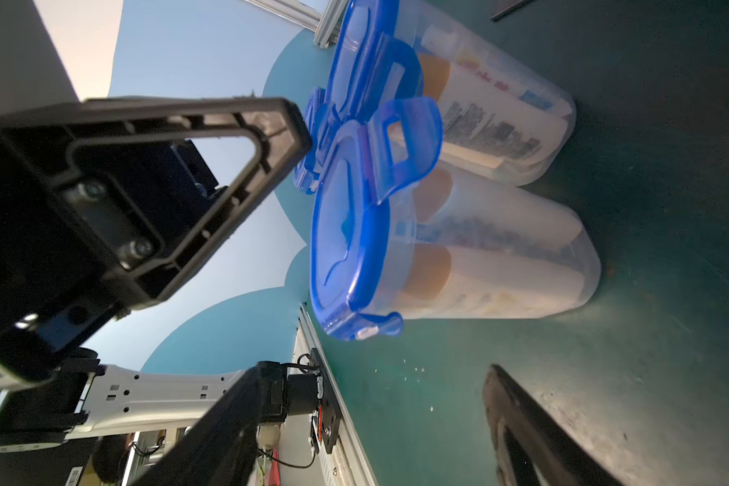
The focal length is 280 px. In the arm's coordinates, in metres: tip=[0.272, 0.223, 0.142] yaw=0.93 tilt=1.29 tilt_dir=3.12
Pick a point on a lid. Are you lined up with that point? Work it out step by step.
Lid: at (362, 176)
Spot straight below the gripper: (594, 382)
Gap right in the picture ≈ 0.024 m (as if seen from straight overhead; perspective puts the point's pixel left of the landing spot)
Gap up in the picture ≈ 0.062 m
Picture right, in the arm's axes = (cos(yaw), sin(yaw)) = (cos(0.93), sin(0.93)) = (0.598, 0.802)
Picture up, in the arm's axes = (-sin(yaw), cos(yaw)) = (-0.802, 0.598)
Move = gap right × picture right + gap up × picture up = 0.024 × (0.598, 0.802) + 0.062 × (-0.802, 0.598) = (-0.035, 0.056) m
Goal = tip + move = (0.272, 0.223) + (-0.035, 0.056) = (0.237, 0.279) m
Length of the move = √((-0.035)² + 0.056²) = 0.066 m
Lined up (within 0.02 m)? 0.066 ≥ 0.02, so no
